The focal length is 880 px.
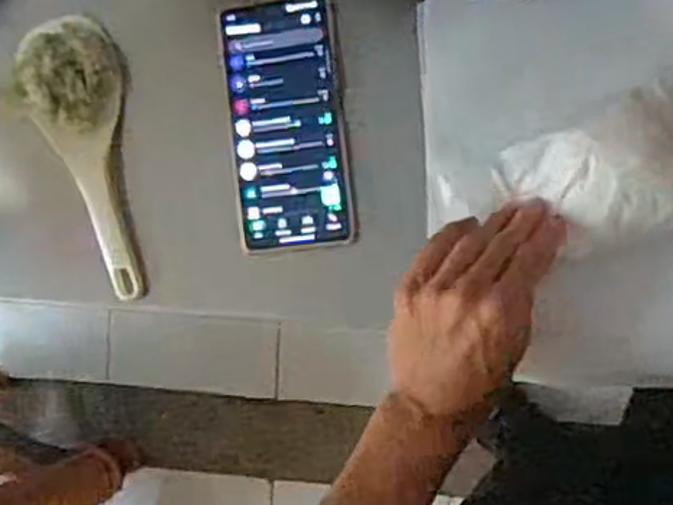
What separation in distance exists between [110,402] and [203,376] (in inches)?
6.20

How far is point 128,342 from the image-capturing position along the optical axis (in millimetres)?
1491

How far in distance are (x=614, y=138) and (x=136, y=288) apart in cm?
33.3

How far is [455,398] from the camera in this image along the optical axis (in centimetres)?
50.5

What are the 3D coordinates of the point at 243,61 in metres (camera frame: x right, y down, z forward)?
(-0.061, -0.126, 0.602)

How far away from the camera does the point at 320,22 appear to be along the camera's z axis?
0.595 meters

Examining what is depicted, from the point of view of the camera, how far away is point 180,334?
1.488 m

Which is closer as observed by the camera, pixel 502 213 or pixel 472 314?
pixel 472 314

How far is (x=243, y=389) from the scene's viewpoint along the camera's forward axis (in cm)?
149.4

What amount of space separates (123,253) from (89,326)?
0.919 metres

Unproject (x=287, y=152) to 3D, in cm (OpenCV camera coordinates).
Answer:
(-3.2, -6.6, 59.8)

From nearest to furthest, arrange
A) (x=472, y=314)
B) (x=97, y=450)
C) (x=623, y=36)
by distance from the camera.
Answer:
(x=472, y=314) < (x=623, y=36) < (x=97, y=450)

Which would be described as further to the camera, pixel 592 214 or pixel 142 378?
pixel 142 378

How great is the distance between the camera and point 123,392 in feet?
4.652

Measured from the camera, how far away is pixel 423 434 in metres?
0.500

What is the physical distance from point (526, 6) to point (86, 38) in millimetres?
292

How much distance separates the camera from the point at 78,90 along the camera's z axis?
609 mm

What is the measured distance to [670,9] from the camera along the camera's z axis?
54.2cm

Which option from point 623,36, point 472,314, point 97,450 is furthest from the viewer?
point 97,450

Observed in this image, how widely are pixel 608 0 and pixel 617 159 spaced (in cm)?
10.6

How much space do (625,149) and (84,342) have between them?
1169mm

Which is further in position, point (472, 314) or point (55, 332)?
point (55, 332)

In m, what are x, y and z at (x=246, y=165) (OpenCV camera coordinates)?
(-0.060, -0.058, 0.603)
